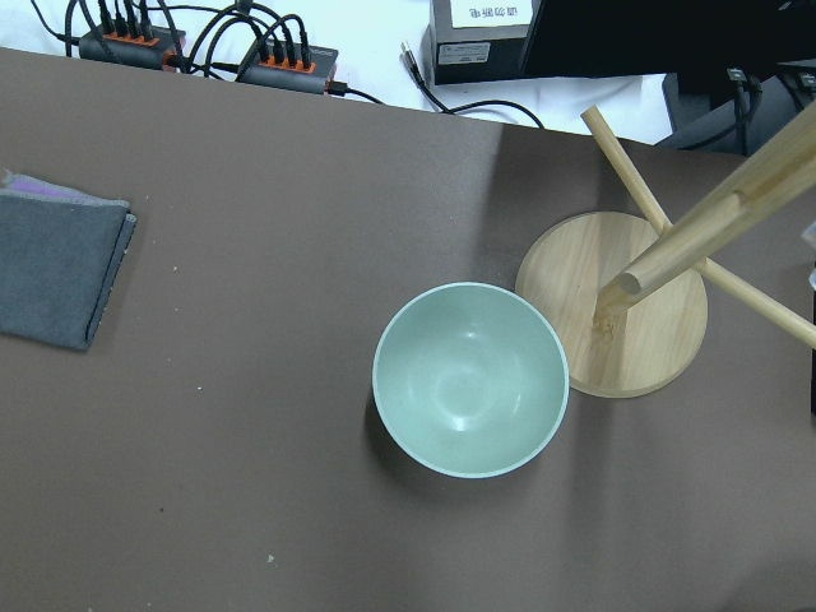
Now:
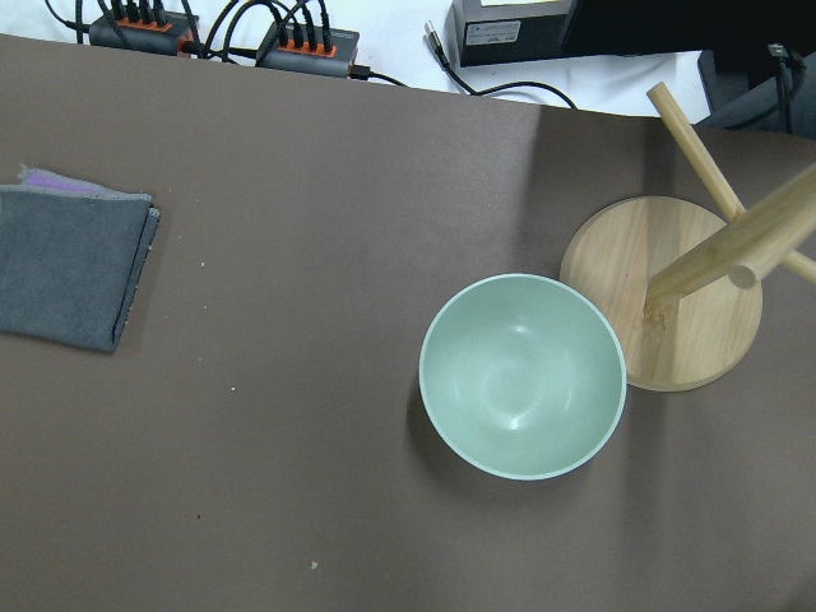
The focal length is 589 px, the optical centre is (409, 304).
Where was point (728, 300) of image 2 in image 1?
[674, 311]
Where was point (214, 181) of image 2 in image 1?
[190, 189]
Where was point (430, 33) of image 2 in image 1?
[406, 52]
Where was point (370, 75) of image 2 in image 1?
[347, 91]
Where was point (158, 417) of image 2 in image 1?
[127, 413]
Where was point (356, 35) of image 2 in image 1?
[335, 52]
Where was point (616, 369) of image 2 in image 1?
[560, 374]
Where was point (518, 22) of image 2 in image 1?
[487, 43]
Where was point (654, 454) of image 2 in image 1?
[600, 457]
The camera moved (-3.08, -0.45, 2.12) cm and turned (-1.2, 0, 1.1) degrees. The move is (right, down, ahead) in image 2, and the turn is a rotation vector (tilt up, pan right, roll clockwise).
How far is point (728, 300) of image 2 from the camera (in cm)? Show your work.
In image 1: (674, 311)
Lens distortion: small
Corrected for the turn = (674, 311) rotated by (1.2, 0, -1.1) degrees = (674, 294)
Disparity in x = 674 - 728 = -54 px
Pixels from centre = 674 - 409 = 265 px
Depth = (focal length * move right - pixels from centre * move ahead) / disparity = (589 * (-3.08) - 265 * 2.12) / (-54) = (-1814.12 - 561.8) / (-54) = -2375.92 / (-54) = 44.0 cm
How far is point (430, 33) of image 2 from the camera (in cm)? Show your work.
In image 1: (406, 52)
Lens distortion: small
Corrected for the turn = (406, 52) rotated by (1.2, 0, -1.1) degrees = (401, 37)
Disparity in x = 401 - 430 = -29 px
Pixels from centre = 401 - 409 = -8 px
Depth = (focal length * move right - pixels from centre * move ahead) / disparity = (589 * (-3.08) - (-8) * 2.12) / (-29) = (-1814.12 - (-16.96)) / (-29) = -1797.16 / (-29) = 62.0 cm
